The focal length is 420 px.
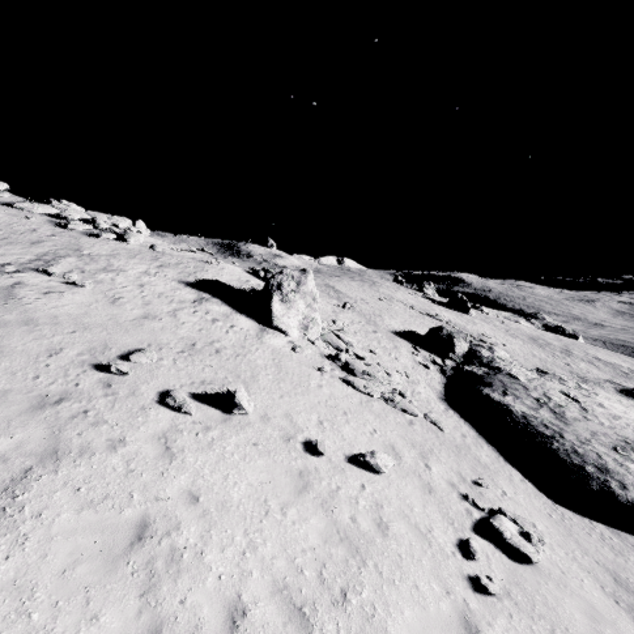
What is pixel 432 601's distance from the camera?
27.2ft

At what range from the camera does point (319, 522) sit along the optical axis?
9172 millimetres

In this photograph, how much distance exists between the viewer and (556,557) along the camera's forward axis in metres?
11.3

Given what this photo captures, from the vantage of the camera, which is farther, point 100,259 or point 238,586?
point 100,259

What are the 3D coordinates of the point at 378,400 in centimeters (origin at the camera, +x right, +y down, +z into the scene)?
(253, 332, 1721)

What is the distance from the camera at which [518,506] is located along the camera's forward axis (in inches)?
527

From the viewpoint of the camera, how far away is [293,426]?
12.6 meters

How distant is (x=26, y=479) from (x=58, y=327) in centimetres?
662

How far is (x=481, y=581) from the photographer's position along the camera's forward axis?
30.2 feet

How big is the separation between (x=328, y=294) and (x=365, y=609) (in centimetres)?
2846

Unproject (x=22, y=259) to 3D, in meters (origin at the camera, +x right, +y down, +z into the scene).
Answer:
(-11.88, -2.39, 17.27)

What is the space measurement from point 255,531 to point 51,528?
3.32 meters

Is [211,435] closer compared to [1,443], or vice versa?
[1,443]

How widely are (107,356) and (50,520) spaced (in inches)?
239

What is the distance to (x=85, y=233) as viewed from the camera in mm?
23318

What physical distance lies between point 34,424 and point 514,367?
28.1m

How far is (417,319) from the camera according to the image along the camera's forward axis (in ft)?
133

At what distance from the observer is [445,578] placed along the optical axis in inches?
355

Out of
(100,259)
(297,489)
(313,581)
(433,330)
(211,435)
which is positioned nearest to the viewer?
(313,581)

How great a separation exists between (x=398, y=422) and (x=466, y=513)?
4491 mm

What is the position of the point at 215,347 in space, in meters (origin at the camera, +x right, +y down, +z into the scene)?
(-3.68, 1.04, 15.59)

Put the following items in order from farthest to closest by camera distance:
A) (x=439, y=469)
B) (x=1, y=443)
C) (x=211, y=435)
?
(x=439, y=469) → (x=211, y=435) → (x=1, y=443)

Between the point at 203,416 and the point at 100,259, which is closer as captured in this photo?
the point at 203,416
